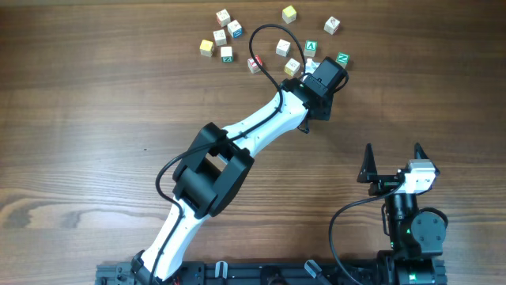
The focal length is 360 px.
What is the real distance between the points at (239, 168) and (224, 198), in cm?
5.4
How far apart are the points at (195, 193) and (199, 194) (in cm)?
0.7
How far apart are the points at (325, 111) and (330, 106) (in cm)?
1.6
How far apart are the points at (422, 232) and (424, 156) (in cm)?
18.3
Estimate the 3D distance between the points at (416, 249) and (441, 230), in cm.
5.0
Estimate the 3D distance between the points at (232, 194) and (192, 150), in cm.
8.9
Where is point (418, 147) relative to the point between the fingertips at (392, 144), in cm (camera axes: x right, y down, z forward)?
4.7, 0.6, -1.5
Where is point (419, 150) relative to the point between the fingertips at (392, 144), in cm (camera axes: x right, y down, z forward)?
4.7, 1.1, -1.8
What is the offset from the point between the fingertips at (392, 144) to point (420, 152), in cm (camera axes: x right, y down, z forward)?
4.7, 1.6, -2.1
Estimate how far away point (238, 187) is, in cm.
54.5
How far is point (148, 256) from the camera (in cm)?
66.7
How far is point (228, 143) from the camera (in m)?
0.538
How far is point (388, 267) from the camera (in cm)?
64.3
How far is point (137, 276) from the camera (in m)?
0.697
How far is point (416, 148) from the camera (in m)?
0.735
